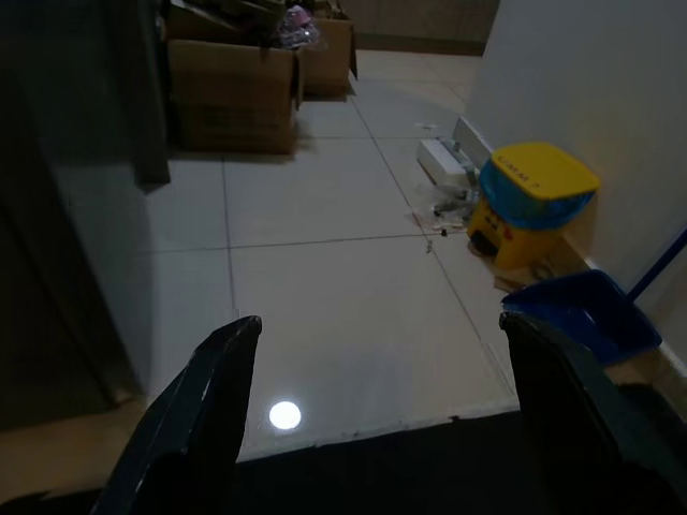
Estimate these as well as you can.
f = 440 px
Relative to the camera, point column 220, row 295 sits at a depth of 101 centimeters.
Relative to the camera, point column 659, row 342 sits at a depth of 92 centimeters.
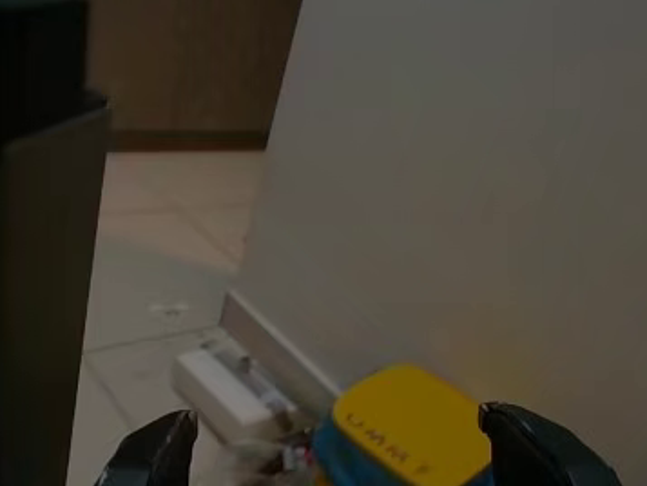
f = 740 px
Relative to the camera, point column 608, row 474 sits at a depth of 9 centimeters.
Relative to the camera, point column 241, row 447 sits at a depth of 126 centimeters.
